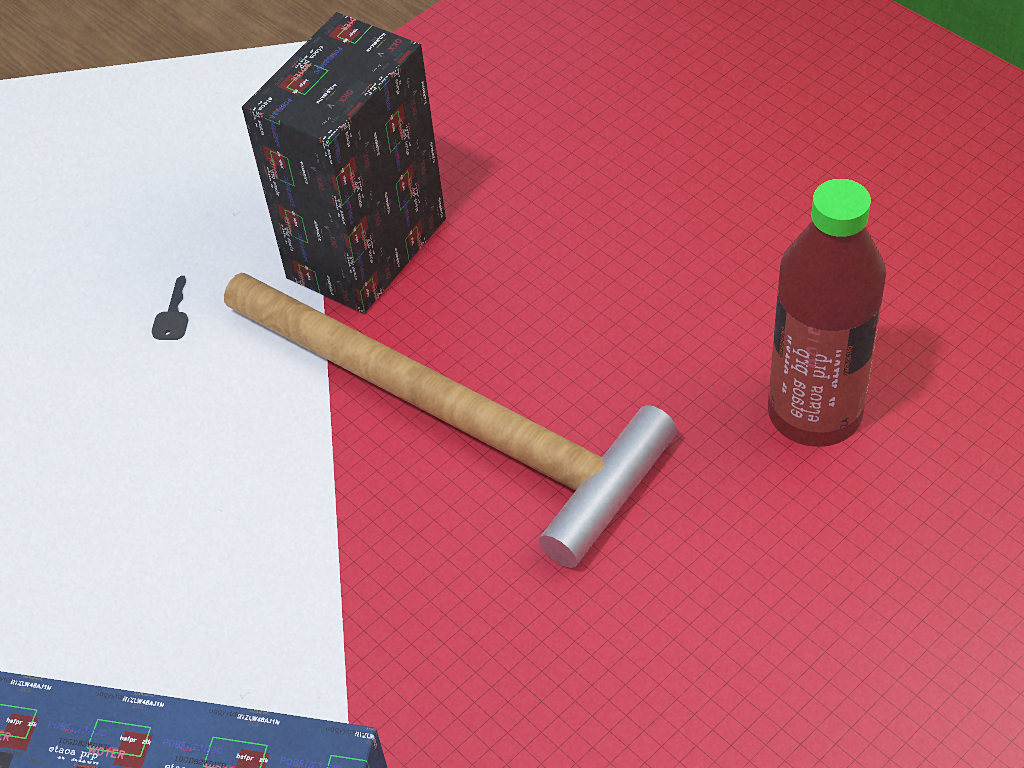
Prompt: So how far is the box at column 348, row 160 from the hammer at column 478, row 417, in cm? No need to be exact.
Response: 17 centimetres

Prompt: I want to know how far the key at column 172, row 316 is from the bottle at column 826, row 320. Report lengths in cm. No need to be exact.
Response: 44 centimetres

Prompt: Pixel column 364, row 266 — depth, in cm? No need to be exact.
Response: 108 centimetres

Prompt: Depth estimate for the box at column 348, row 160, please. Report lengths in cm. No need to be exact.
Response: 101 centimetres

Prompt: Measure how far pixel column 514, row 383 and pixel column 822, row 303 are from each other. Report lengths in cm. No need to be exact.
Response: 23 centimetres

